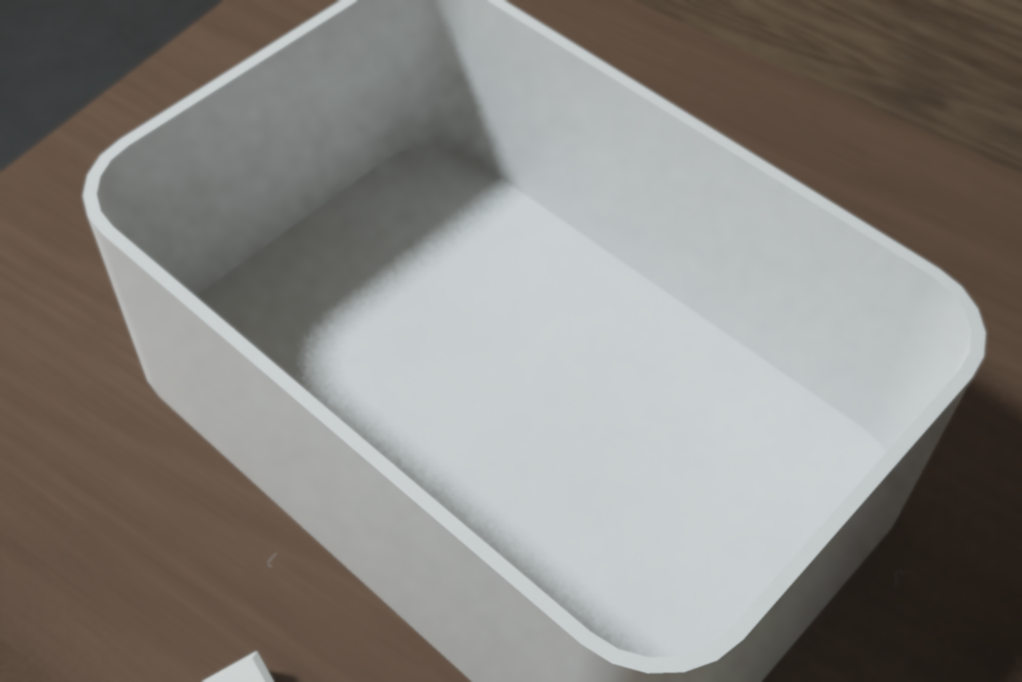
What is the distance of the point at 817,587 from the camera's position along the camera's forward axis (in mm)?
312

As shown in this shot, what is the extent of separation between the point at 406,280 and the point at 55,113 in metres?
1.461

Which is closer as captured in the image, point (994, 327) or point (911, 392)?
point (911, 392)

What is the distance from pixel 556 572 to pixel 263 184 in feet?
0.493

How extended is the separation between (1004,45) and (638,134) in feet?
1.039

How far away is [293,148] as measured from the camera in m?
0.400

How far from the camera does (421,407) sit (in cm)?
38.2

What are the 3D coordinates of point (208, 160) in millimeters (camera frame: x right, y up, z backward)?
(-87, 52, -373)

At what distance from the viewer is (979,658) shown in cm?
34.1

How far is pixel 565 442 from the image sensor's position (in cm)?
37.5

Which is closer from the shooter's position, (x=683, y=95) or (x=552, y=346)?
(x=552, y=346)

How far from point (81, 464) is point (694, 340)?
0.186 m

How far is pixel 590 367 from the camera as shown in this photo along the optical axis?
391 mm

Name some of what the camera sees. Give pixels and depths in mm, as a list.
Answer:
- bin [530,342]: 397 mm

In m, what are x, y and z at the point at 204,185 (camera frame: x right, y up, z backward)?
(-0.090, 0.045, -0.378)

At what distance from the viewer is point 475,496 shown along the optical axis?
364mm

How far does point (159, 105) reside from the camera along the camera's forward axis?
460 millimetres
